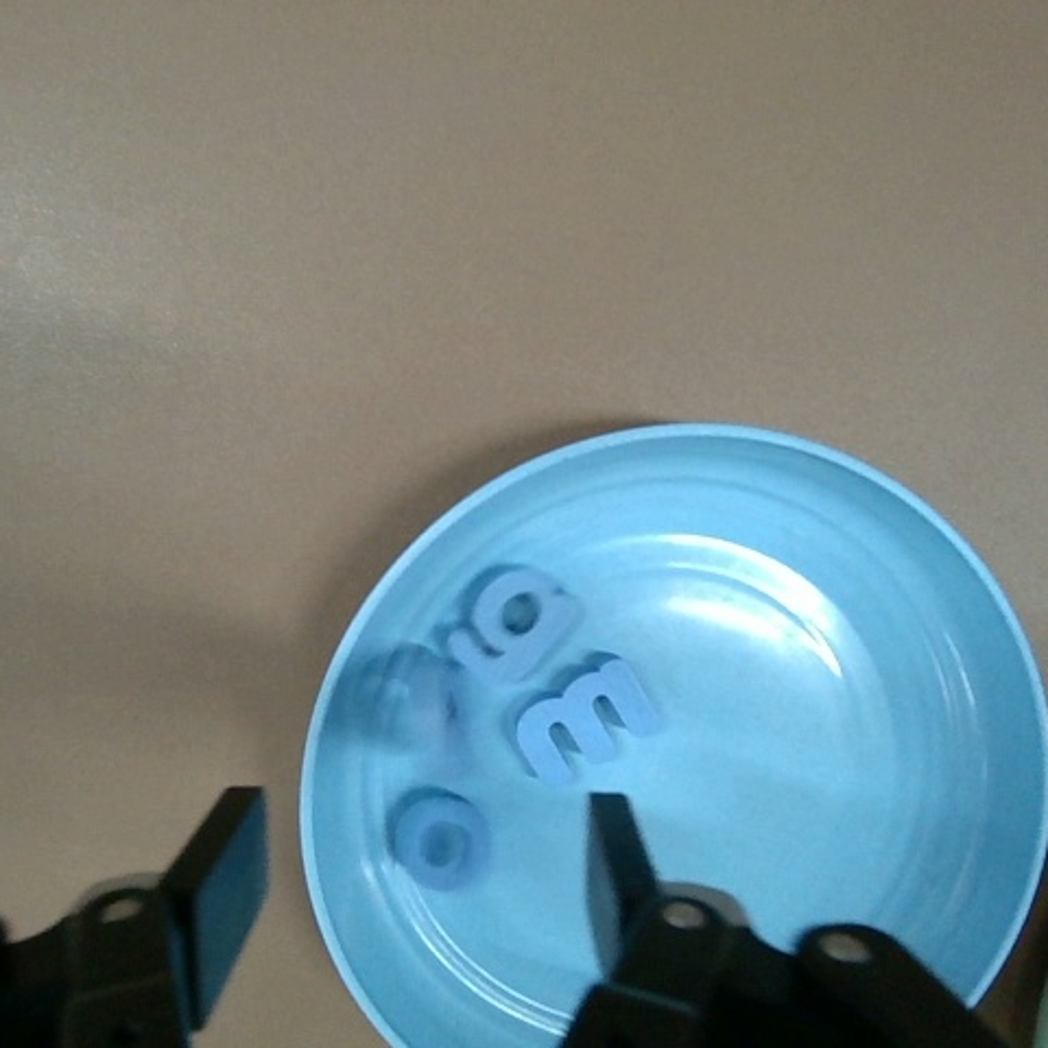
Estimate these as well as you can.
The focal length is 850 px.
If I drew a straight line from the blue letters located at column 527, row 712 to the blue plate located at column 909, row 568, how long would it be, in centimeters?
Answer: About 10.8 centimeters apart.
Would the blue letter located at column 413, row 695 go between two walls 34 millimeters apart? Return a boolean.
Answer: True
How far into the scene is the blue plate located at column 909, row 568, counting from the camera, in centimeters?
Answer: Around 22.2 centimeters.
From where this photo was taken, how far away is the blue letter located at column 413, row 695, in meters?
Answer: That's 0.224 meters.
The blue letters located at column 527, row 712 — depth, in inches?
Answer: 8.8 inches or so.
